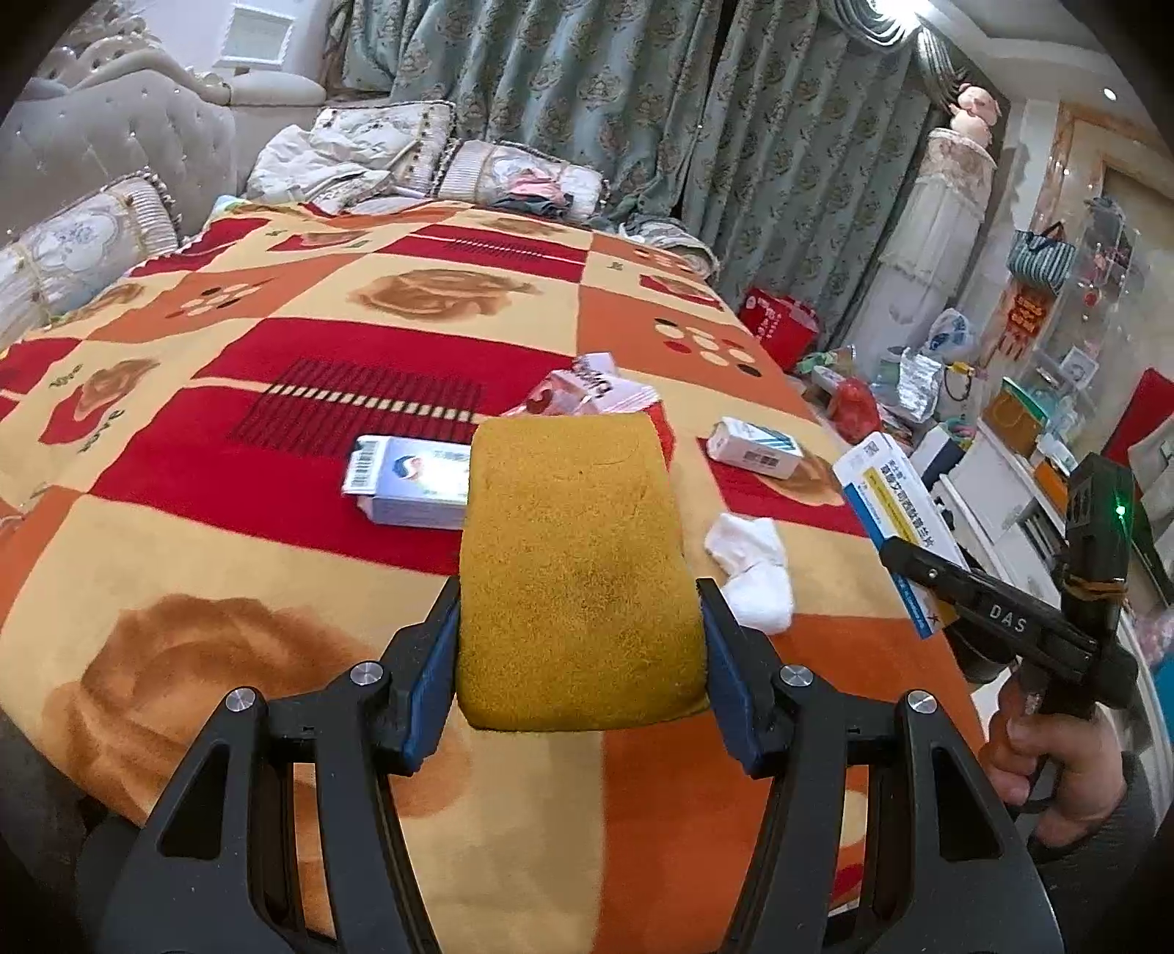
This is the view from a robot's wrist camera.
> How wide must the gripper open to fit around the yellow sponge at pixel column 580, row 617? Answer in a sentence.
The real width of the yellow sponge at pixel column 580, row 617 is roughly 5.7 cm.
> Where along the depth axis is the yellow sponge at pixel column 580, row 617, counting from the camera? Answer in a sentence.
Seen from the camera, the yellow sponge at pixel column 580, row 617 lies at a depth of 10.4 cm.
> The box at pixel column 405, row 481 or the red plastic bag at pixel column 853, row 412, farther from camera? Answer in a sentence.
Of the pair the box at pixel column 405, row 481 and the red plastic bag at pixel column 853, row 412, the one farther out is the red plastic bag.
